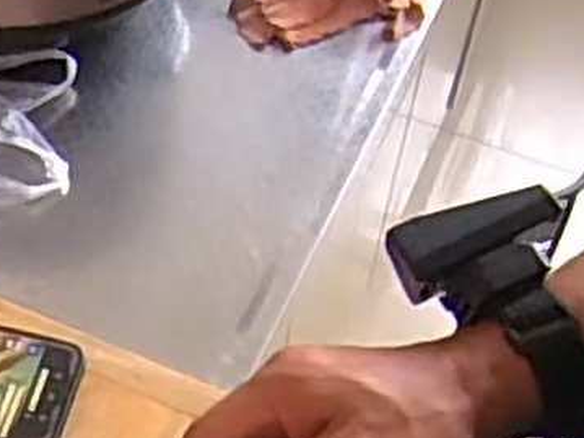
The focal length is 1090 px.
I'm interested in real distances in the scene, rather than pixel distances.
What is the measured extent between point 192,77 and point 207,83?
0.013 m

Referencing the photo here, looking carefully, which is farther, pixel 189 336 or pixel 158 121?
pixel 158 121

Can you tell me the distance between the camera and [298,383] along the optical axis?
17.00 inches

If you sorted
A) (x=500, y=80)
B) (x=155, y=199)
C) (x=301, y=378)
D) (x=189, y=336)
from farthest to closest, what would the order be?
(x=500, y=80) > (x=155, y=199) > (x=189, y=336) > (x=301, y=378)

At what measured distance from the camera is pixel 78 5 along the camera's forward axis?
2.679 ft

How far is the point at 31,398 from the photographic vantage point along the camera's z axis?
0.633 m

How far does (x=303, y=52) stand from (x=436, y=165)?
1056 mm

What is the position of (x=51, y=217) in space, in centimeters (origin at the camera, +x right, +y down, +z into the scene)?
(-17.4, 0.0, 78.5)

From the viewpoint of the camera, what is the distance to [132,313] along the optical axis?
0.739m

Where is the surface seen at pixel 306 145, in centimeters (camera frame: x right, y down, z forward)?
(1.1, -5.7, 86.1)

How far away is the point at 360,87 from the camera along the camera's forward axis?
91.0cm

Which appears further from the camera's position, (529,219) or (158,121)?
(158,121)

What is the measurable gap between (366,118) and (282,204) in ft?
0.393

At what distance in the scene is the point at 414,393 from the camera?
434 millimetres

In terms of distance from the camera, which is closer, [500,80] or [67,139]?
[67,139]

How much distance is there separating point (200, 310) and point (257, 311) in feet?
0.127

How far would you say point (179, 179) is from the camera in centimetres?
82.2

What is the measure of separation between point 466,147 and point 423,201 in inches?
6.60

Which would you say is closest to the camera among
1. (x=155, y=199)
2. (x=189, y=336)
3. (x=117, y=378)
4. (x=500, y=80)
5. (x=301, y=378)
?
(x=301, y=378)

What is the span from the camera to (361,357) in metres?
0.446

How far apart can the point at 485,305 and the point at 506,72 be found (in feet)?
7.404

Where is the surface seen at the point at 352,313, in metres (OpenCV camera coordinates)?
(0.091, 0.145, 1.755)

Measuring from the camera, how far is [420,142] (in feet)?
6.226
